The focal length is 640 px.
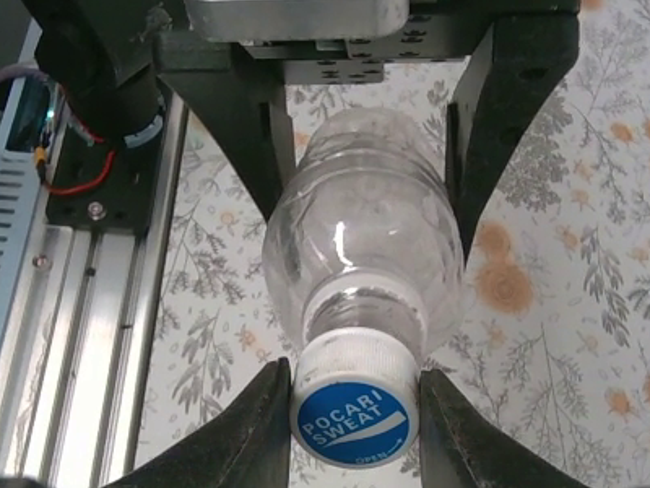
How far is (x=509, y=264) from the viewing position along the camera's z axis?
497 millimetres

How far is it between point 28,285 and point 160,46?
1.063 ft

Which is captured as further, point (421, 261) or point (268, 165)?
point (268, 165)

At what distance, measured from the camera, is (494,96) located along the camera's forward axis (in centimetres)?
18.2

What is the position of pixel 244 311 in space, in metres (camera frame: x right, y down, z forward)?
(-0.056, 0.048, 0.451)

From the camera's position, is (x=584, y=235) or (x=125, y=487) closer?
(x=125, y=487)

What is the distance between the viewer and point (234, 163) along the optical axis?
0.704 feet

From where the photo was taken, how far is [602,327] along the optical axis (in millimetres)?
480

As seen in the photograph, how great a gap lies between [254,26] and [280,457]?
0.254ft

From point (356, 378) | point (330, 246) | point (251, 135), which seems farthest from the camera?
point (251, 135)

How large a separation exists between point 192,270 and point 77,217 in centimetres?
8.8

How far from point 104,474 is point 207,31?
339 mm

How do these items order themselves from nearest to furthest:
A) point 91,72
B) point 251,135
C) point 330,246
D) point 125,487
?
point 125,487 < point 330,246 < point 251,135 < point 91,72

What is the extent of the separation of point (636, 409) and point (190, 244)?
0.349 metres

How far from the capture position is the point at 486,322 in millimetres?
469

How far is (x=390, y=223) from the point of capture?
0.175 m

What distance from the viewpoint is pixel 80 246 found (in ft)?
1.516

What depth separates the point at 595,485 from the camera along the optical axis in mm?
417

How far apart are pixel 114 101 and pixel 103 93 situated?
1.7cm

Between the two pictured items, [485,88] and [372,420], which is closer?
[372,420]

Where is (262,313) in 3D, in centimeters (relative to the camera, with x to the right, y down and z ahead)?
(-4.4, 4.9, 45.3)

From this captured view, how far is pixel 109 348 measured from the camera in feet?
1.405

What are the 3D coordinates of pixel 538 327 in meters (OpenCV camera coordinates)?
(0.162, 0.064, 0.473)
